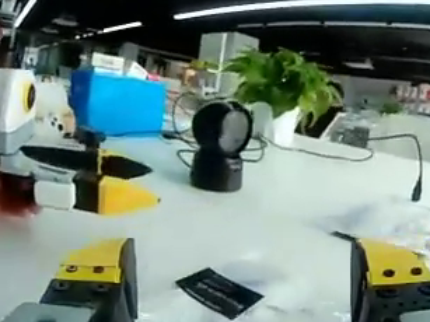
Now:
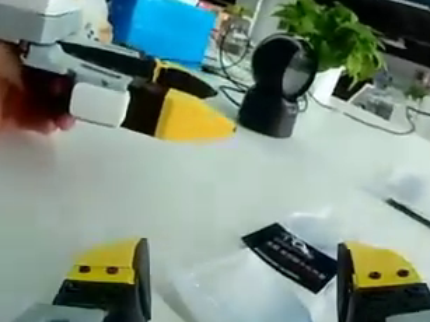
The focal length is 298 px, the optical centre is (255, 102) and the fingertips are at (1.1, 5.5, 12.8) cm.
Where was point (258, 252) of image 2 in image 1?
[188, 291]
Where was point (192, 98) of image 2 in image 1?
[123, 181]
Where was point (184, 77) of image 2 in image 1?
[121, 161]
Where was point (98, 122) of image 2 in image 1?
[57, 207]
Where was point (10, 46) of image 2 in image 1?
out of view
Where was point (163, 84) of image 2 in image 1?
[101, 172]
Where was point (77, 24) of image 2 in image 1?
[35, 124]
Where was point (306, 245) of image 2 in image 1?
[232, 283]
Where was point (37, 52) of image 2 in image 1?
[5, 160]
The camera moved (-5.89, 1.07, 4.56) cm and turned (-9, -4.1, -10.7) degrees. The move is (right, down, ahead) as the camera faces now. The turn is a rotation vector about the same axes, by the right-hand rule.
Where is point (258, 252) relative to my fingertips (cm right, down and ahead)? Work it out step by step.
Match in image 1: (188, 291)
Lens distortion: too large to triangulate
Estimated depth ≈ 15.3 cm
Right of the camera ≈ 0.2 cm
Down from the camera ≈ 8.5 cm
Offset = (right, down, depth) - fingertips = (0.2, 8.5, 15.3) - (1.1, 5.5, 12.8) = (-0.9, 3.0, 2.5) cm
Would closing now pinch that exact spot? no
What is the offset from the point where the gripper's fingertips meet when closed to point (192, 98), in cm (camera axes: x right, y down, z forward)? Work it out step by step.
Match in image 1: (123, 181)
Lens distortion: too large to triangulate
Estimated depth ≈ 18.2 cm
Right of the camera = (x - centre x) · depth / focal length = (192 - 255) · 18.2 / 298 = -3.8 cm
Down from the camera = (y - centre y) · depth / focal length = (98 - 102) · 18.2 / 298 = -0.2 cm
Offset = (right, down, depth) - fingertips = (-3.8, -0.2, 18.2) - (1.1, 5.5, 12.8) = (-4.9, -5.7, 5.4) cm
Would closing now pinch that exact spot? no
